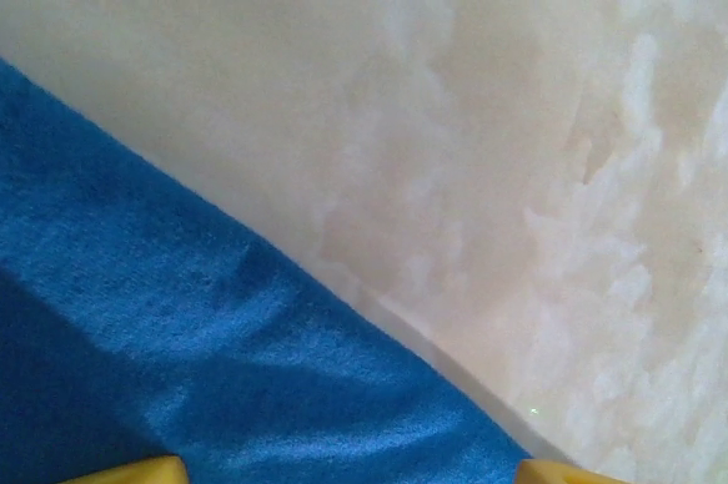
> Left or right: where is the heaped blue cloth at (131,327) relative to the jaws?
[A] right
[B] left
B
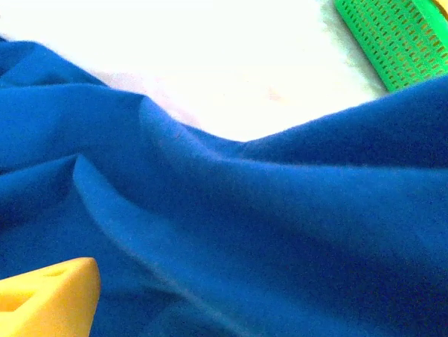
> Left or right: where is the basket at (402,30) relative to the jaws?
[A] left
[B] right
B
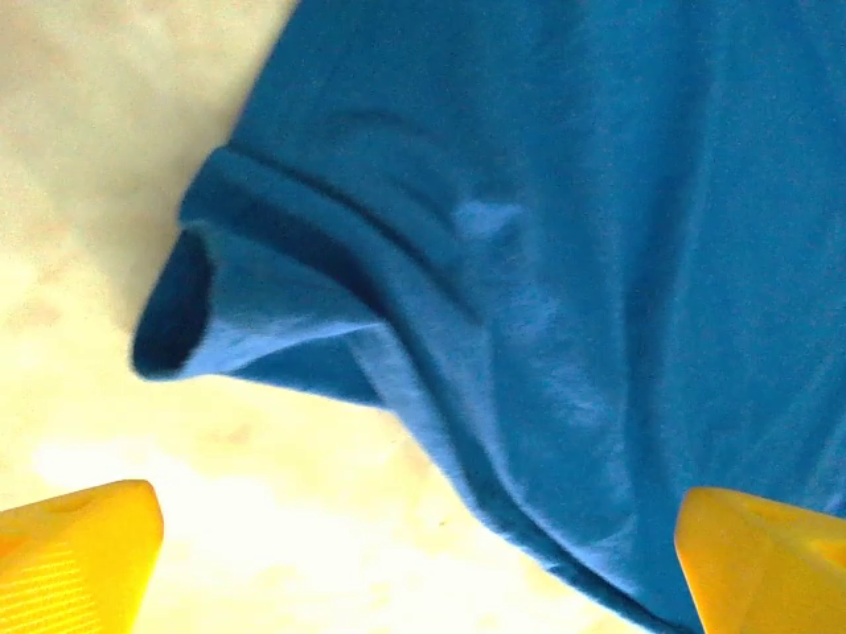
> Left or right: where is the heaped blue cloth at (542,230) relative to the jaws?
[A] left
[B] right
B
